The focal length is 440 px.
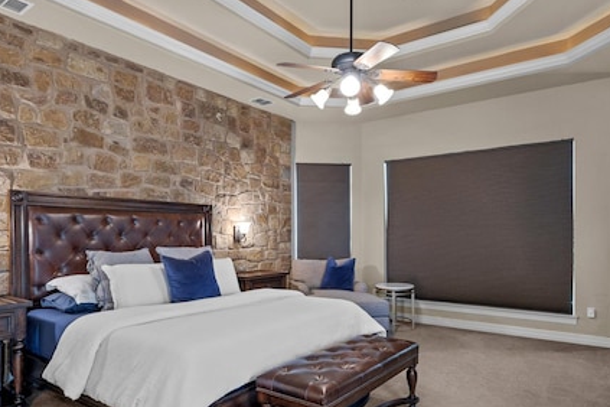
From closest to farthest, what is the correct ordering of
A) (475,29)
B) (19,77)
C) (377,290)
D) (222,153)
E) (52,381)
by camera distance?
1. (52,381)
2. (19,77)
3. (475,29)
4. (222,153)
5. (377,290)

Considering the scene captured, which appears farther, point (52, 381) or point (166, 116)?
point (166, 116)

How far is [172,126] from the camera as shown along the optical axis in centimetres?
475

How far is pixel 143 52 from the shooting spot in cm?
410

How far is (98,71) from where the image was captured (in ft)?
13.5

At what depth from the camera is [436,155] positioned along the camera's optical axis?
5.98 meters

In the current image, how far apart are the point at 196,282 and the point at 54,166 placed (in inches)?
62.5

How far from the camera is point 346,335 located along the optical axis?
10.6ft

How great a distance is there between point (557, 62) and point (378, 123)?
2462mm

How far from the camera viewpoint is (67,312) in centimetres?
323

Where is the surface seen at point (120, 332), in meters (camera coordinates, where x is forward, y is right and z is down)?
(2.54, -1.11, 0.78)

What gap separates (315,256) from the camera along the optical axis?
6329 mm

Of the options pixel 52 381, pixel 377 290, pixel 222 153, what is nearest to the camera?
pixel 52 381

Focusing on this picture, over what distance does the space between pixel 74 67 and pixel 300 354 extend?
3.19 m

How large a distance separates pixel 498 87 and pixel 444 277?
243cm

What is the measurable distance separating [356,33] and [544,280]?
355 centimetres

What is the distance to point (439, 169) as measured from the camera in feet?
19.5

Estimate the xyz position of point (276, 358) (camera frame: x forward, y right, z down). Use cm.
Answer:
(261, -18, 95)

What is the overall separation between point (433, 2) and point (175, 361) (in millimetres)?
3717

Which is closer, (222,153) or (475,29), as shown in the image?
(475,29)

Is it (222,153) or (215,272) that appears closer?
(215,272)

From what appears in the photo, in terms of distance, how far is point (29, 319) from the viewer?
320cm

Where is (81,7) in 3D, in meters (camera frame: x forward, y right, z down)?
(3.37, -1.69, -1.47)
